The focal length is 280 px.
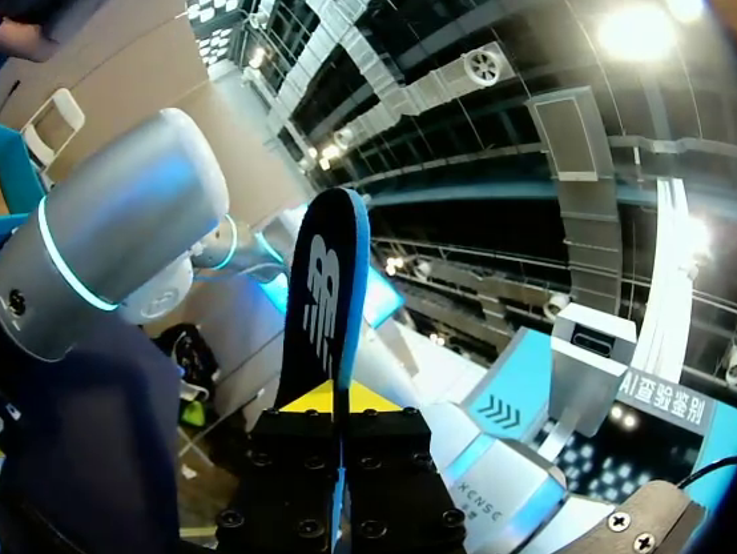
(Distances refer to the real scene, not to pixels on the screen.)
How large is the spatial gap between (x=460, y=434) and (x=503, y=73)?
3929 mm

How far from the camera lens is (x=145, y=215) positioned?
11.3cm

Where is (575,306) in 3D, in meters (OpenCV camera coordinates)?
(0.409, 0.059, 0.443)

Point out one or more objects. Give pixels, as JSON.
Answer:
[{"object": "insole", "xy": [327, 293]}]

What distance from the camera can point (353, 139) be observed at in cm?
542.0

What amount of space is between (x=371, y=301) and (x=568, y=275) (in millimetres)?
4392

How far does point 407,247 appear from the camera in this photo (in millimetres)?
7210

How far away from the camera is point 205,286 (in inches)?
74.62

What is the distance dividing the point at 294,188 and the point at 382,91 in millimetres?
3001

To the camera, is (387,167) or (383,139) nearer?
(383,139)

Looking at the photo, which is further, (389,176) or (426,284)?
(426,284)

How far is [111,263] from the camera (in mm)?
108

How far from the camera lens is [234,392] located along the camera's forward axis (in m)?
1.963

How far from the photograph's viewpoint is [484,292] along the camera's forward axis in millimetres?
6116

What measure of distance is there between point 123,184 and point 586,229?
493.8cm

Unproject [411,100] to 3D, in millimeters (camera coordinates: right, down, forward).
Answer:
(730, -2739, 3754)

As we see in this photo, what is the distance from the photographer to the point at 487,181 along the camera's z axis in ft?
14.647

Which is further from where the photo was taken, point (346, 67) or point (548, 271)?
point (548, 271)
